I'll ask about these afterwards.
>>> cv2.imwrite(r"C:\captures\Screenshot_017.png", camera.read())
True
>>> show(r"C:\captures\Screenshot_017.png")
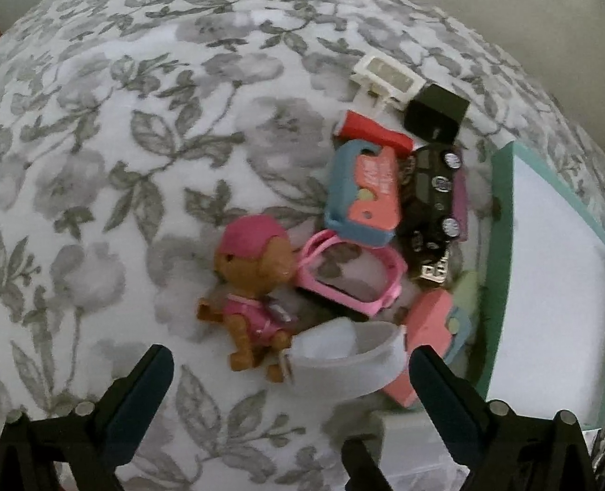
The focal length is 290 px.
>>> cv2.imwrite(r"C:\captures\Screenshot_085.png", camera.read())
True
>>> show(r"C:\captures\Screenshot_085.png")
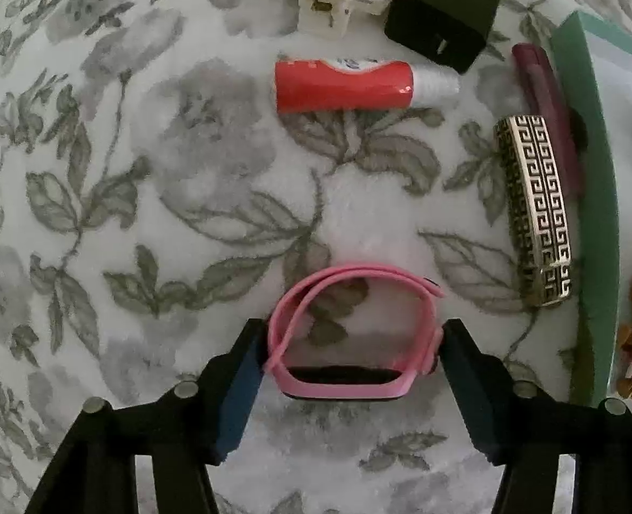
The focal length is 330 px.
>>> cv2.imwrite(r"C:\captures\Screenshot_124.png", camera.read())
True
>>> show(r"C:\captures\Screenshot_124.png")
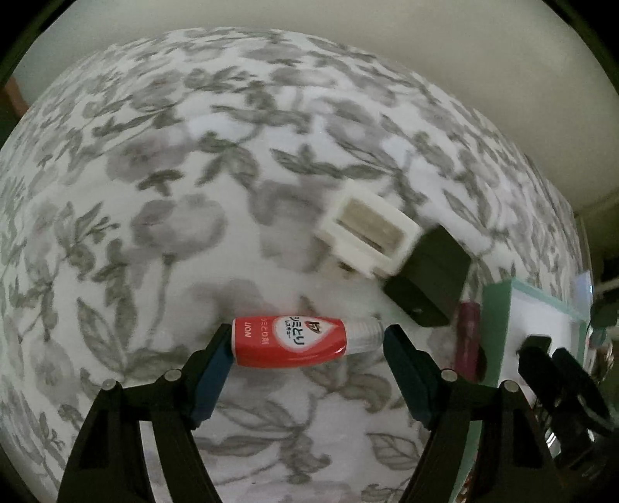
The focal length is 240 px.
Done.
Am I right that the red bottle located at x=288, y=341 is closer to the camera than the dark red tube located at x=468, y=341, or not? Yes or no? yes
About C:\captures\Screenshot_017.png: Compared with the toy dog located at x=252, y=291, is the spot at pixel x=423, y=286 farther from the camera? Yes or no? yes
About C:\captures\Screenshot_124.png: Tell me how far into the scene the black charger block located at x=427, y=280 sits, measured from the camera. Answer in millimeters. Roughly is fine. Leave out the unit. 118
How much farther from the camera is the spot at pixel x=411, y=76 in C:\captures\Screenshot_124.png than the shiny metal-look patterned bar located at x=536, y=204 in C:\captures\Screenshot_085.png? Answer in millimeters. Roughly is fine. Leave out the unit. 115
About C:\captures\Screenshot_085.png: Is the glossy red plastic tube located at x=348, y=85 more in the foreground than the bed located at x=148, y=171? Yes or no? yes
